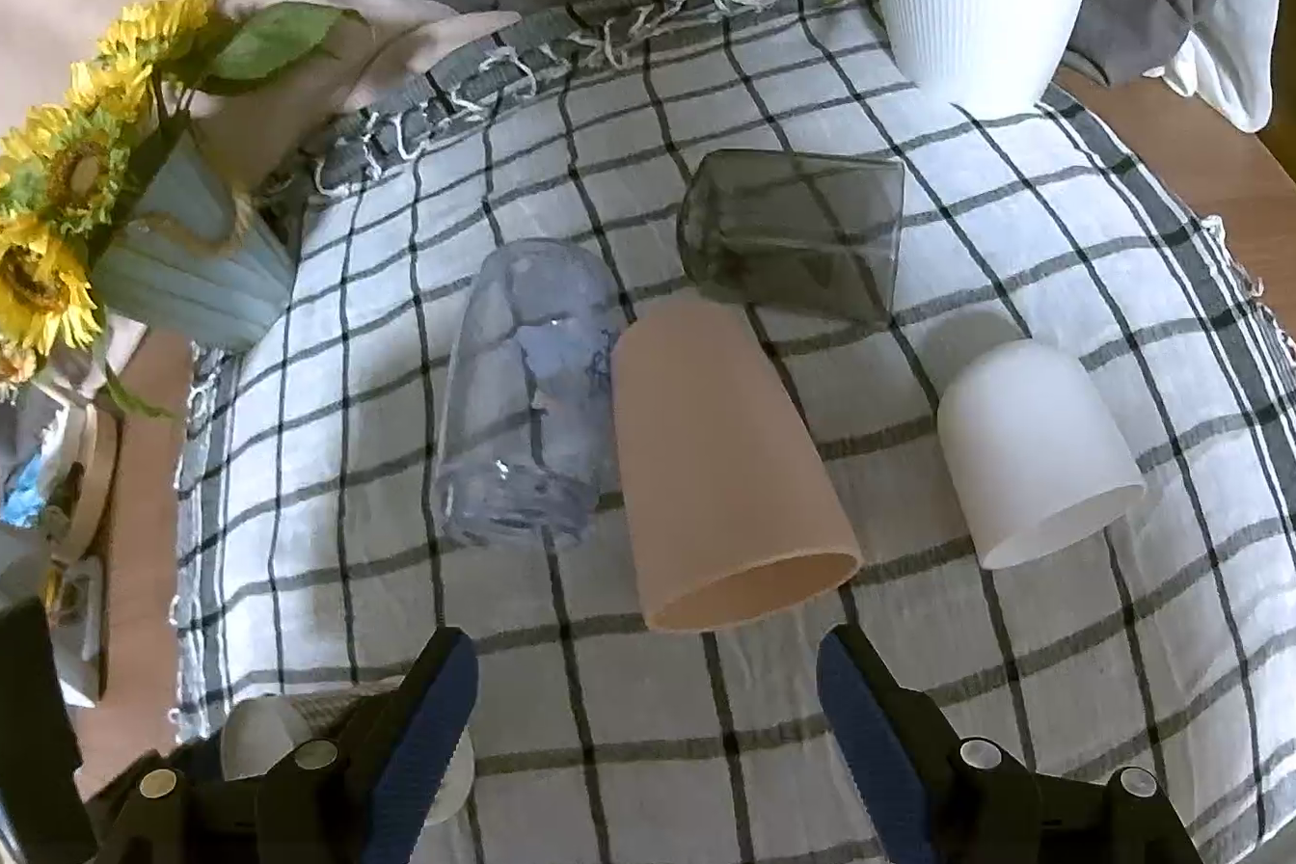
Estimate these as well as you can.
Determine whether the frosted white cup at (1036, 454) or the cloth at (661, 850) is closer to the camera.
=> It looks like the frosted white cup is nearer.
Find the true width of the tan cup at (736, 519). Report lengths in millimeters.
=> The tan cup at (736, 519): about 63mm.
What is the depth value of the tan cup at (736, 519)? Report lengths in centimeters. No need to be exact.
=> The camera is 17cm from the tan cup at (736, 519).
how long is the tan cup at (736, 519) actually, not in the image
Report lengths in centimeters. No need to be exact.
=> Around 12cm long.
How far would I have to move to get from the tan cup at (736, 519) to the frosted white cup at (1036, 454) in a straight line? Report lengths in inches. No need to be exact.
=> approx 4in
